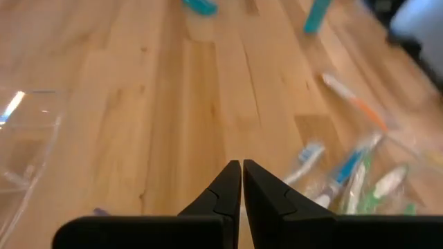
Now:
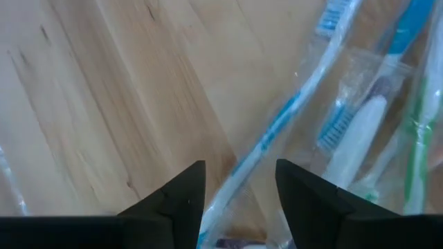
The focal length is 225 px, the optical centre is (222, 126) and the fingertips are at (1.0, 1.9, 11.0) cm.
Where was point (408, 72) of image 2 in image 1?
[342, 189]
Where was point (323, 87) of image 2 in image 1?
[297, 183]
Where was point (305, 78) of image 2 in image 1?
[289, 174]
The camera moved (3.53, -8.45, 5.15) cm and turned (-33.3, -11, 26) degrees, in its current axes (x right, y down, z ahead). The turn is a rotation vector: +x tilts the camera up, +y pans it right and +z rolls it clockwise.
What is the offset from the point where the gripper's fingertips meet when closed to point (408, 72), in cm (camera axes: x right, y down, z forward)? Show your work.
In image 1: (342, 189)
Lens distortion: small
With the camera's turn undone = (342, 189) rotated by (33.3, 11, -26) degrees = (405, -30)
Parallax in y = -30 - 72 = -102 px
Pixels from centre = -30 - 126 = -156 px
Depth = (focal length × move down - pixels from centre × move ahead) / parallax = (225 × (-8.45) - (-156) × 5.15) / (-102) = (-1901.25 - (-803.4)) / (-102) = -1097.85 / (-102) = 10.8 cm
Right of the camera = (x - centre x) × depth / focal length = (408 - 222) × 10.8 / 225 = 8.9 cm
Down from the camera = (y - centre y) × depth / focal length = (72 - 126) × 10.8 / 225 = -2.6 cm
Offset = (right, down, depth) - fingertips = (8.9, -2.6, 10.8) - (1.0, 1.9, 11.0) = (7.9, -4.5, -0.2) cm
Would the fingertips close on that exact spot? no
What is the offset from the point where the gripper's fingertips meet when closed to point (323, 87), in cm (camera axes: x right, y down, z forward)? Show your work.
In image 1: (297, 183)
Lens distortion: small
With the camera's turn undone = (297, 183) rotated by (33.3, 11, -26) degrees = (345, -7)
Parallax in y = -7 - 87 = -94 px
Pixels from centre = -7 - 126 = -133 px
Depth = (focal length × move down - pixels from centre × move ahead) / parallax = (225 × (-8.45) - (-133) × 5.15) / (-94) = (-1901.25 - (-684.95)) / (-94) = -1216.3 / (-94) = 12.9 cm
Right of the camera = (x - centre x) × depth / focal length = (323 - 222) × 12.9 / 225 = 5.8 cm
Down from the camera = (y - centre y) × depth / focal length = (87 - 126) × 12.9 / 225 = -2.2 cm
Offset = (right, down, depth) - fingertips = (5.8, -2.2, 12.9) - (1.0, 1.9, 11.0) = (4.8, -4.1, 1.9) cm
Would the fingertips close on that exact spot? no
